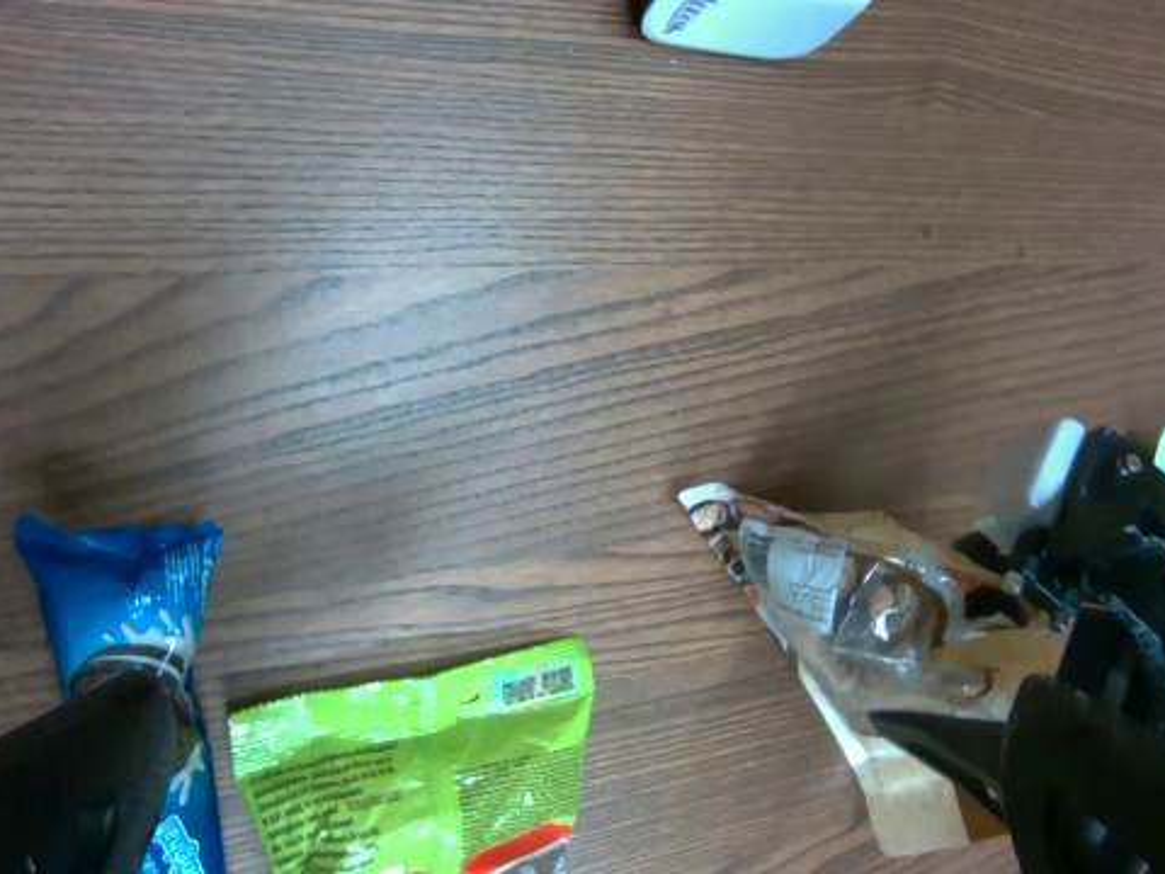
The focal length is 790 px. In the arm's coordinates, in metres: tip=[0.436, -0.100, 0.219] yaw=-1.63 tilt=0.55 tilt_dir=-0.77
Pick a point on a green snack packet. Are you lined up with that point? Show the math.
Green snack packet: pixel (408, 775)
Going straight down, the gripper lands at: (355, 498)
Error right in the picture ≈ 0.017 m
Error up in the picture ≈ -0.106 m
Picture right, in the arm's axes = (cos(yaw), sin(yaw)) = (cos(-1.63), sin(-1.63)) = (-0.059, -0.998)
Picture up, in the arm's axes = (-sin(yaw), cos(yaw)) = (0.998, -0.059)
Move = error right × picture right + error up × picture up = 0.017 × (-0.059, -0.998) + (-0.106) × (0.998, -0.059) = (-0.107, -0.011) m
Target = tip + move = (0.436, -0.100) + (-0.107, -0.011) = (0.329, -0.111) m
Distance to move = √((-0.107)² + (-0.011)²) = 0.108 m
Lined up (within 0.02 m)? 0.108 ≥ 0.02, so no
